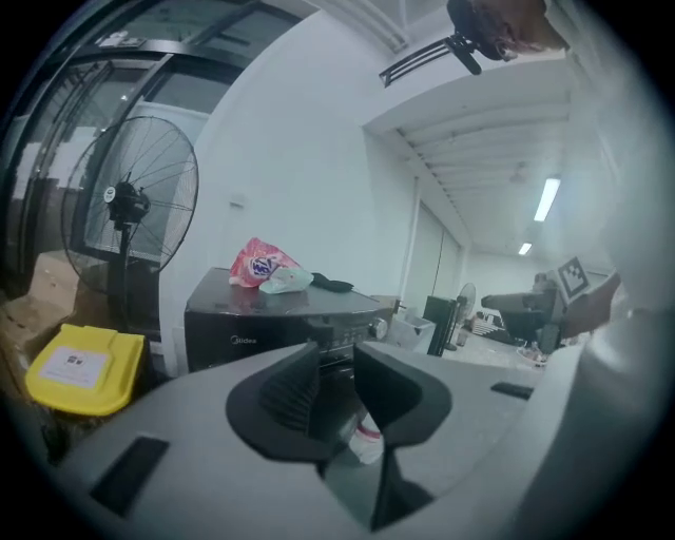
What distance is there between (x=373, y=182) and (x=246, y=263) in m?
1.50

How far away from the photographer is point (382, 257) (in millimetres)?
1738

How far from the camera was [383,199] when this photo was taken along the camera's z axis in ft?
5.31

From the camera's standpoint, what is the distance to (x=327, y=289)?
2.197ft

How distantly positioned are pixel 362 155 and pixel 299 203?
0.86m

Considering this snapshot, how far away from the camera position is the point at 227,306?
263mm

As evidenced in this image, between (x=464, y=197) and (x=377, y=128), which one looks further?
(x=464, y=197)

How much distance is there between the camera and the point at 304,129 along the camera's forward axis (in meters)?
0.99

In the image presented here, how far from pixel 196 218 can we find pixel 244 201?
308 millimetres

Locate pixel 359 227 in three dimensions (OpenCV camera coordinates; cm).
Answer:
(19.0, -38.6, 146.3)

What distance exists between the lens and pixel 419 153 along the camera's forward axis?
5.767 ft

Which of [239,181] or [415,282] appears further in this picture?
[415,282]

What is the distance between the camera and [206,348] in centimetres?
22.0

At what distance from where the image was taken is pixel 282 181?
3.237ft

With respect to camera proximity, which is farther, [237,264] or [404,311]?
[404,311]

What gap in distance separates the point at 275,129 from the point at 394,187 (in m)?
1.40

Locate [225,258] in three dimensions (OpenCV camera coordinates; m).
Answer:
(-0.708, -0.056, 0.860)

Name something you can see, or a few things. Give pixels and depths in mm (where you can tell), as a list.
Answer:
- black box [263, 316]: 274 mm
- standing fan [126, 211]
